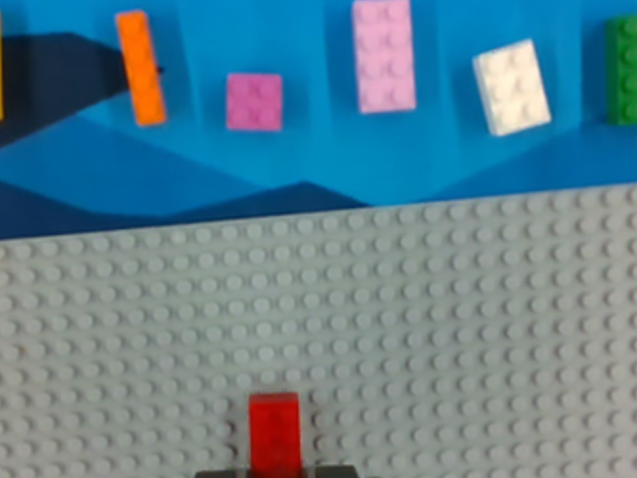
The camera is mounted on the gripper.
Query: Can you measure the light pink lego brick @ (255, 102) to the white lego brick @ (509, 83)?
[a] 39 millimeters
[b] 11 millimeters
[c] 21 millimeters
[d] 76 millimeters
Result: [d]
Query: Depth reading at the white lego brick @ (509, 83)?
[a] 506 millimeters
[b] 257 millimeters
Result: [b]
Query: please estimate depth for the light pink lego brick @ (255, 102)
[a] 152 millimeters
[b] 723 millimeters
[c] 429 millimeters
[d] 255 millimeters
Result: [d]
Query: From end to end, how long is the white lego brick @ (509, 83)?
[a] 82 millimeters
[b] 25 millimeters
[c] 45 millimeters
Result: [b]
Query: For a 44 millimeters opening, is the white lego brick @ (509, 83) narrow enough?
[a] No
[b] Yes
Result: [b]
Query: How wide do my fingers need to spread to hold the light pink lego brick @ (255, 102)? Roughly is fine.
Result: 16 millimeters
